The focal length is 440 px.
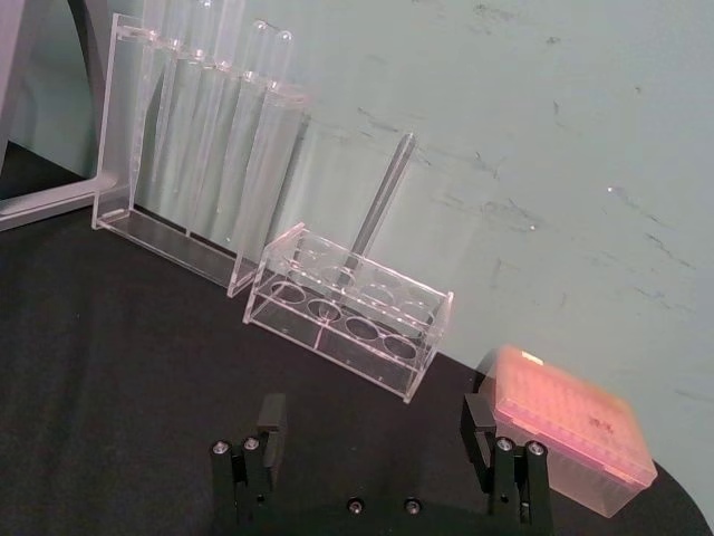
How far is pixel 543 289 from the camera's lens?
0.388 metres

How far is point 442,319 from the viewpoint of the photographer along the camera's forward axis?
375 millimetres

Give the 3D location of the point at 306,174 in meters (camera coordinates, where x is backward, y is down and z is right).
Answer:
(-0.414, -0.088, -0.045)

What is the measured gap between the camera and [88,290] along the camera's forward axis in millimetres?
336

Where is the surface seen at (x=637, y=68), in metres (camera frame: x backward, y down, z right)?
(-0.311, -0.143, 0.202)

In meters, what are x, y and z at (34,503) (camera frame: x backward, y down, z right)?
(-0.204, 0.110, -0.150)

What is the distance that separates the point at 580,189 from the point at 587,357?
0.157 m

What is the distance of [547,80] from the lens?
0.329 m

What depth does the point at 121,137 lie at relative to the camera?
0.388 metres

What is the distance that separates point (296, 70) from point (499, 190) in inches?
7.99

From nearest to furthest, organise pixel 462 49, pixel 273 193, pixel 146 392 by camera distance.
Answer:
pixel 146 392, pixel 462 49, pixel 273 193

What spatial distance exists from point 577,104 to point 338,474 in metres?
0.315

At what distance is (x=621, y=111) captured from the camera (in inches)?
12.70

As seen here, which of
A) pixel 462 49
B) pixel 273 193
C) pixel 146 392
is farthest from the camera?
pixel 273 193

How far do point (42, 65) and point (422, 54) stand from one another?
0.398 meters

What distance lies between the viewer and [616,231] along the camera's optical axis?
353mm

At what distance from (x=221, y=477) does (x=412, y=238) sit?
0.307 metres

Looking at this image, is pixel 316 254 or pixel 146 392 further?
pixel 316 254

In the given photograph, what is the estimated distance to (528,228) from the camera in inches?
14.69

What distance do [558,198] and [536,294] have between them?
88mm

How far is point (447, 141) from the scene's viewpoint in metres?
0.366

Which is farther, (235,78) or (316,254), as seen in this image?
(316,254)

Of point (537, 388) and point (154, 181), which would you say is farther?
point (154, 181)
